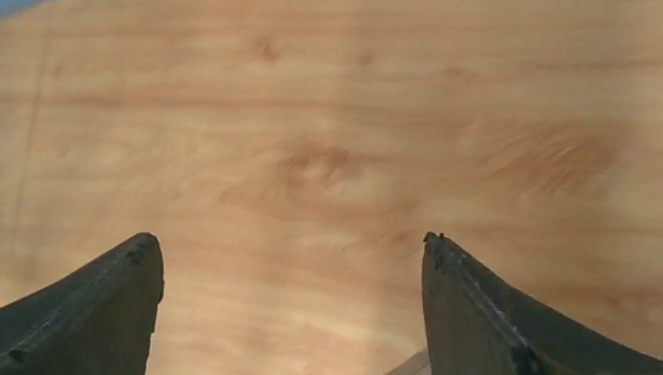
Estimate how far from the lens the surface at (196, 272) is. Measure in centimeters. Roughly 33.6 cm from the viewpoint.
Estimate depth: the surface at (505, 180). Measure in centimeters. I'd estimate 28.2 cm.
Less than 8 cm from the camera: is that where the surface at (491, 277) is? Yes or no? no
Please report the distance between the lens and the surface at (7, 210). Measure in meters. Depth: 0.391 m.
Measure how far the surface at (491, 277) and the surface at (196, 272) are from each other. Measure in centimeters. About 24.9 cm.
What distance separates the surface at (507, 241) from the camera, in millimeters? The camera is 279 mm from the surface at (507, 241).
